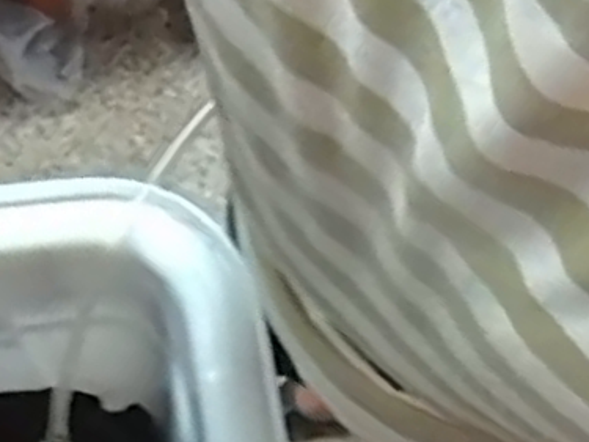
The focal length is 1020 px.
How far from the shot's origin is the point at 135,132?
140.0 cm

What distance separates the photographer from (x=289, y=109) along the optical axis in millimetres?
291

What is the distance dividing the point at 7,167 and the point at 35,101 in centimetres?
10.3

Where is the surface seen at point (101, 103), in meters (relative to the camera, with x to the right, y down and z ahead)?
(-0.273, -0.167, 1.434)

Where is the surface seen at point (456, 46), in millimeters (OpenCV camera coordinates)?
(35, -38, 229)

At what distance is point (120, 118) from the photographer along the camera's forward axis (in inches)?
56.32

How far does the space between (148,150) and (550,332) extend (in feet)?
3.844

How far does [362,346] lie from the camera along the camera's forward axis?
0.445 metres

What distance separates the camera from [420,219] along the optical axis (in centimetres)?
27.4

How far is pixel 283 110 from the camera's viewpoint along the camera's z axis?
0.294m

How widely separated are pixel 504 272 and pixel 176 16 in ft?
4.156

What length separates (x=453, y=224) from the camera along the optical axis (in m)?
0.262

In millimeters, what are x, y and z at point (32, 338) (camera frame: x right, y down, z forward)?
(-182, 82, 698)

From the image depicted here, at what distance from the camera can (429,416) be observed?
443 millimetres

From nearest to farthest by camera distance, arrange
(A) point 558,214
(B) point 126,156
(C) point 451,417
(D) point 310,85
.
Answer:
(A) point 558,214 < (D) point 310,85 < (C) point 451,417 < (B) point 126,156

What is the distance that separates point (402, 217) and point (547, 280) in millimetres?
49

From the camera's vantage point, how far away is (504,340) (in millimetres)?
275

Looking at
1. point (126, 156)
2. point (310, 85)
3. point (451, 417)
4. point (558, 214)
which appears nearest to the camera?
point (558, 214)

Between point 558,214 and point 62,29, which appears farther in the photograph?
point 62,29

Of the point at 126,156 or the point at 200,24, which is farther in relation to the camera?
the point at 126,156

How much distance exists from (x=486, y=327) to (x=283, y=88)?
0.281 ft

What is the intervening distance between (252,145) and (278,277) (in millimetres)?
137
